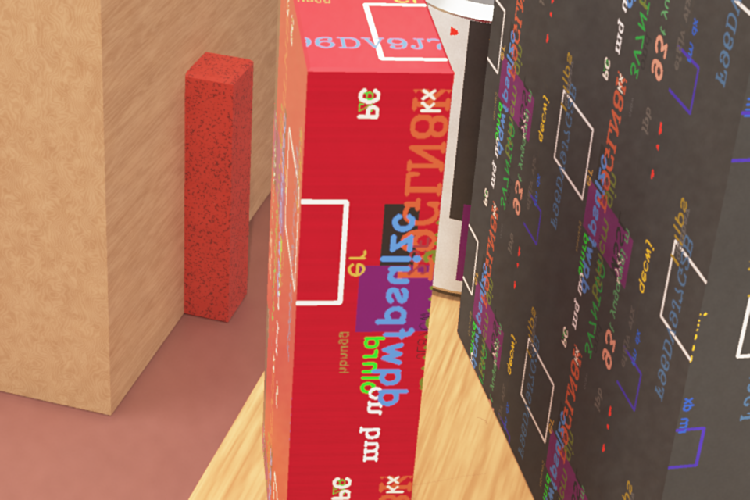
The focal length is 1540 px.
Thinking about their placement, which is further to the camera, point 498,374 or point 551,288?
point 498,374

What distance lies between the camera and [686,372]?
14.86 inches

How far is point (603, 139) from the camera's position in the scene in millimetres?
424

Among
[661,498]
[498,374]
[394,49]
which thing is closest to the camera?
[394,49]

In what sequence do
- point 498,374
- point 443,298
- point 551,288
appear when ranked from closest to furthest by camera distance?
1. point 551,288
2. point 498,374
3. point 443,298

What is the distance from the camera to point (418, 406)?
403 millimetres

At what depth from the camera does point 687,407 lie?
382mm

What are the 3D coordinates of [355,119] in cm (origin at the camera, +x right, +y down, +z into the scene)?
(-0.4, -3.0, 35.8)

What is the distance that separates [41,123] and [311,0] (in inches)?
50.34

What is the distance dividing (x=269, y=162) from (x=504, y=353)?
173.6cm

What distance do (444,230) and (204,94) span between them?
4.149 ft

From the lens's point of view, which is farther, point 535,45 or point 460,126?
point 460,126

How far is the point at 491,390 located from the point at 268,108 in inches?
65.83

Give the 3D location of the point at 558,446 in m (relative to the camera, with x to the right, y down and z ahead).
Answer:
(0.057, 0.060, 0.474)

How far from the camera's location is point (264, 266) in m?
2.104

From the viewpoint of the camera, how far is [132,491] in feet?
5.509

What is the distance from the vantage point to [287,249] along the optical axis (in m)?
0.409

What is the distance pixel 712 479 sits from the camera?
1.302 feet

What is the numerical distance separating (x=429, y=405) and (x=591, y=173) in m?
0.139

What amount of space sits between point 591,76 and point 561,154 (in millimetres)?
35

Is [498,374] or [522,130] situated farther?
[498,374]

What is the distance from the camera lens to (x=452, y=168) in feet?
1.886

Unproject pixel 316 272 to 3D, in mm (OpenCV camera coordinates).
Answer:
(-14, 5, 378)
